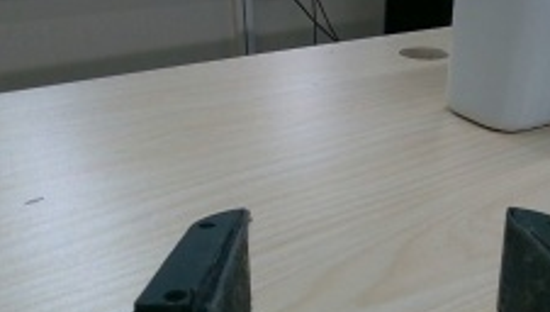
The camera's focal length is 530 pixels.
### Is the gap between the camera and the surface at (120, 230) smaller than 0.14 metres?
no

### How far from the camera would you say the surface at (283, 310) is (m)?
Its depth is about 0.189 metres.

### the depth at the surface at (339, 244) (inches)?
The camera is 8.9 inches from the surface at (339, 244).

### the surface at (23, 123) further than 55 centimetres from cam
no

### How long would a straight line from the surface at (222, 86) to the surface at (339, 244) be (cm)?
Roughly 23.7 centimetres.

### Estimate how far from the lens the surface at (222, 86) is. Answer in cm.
Somewhere near 43.4 centimetres.

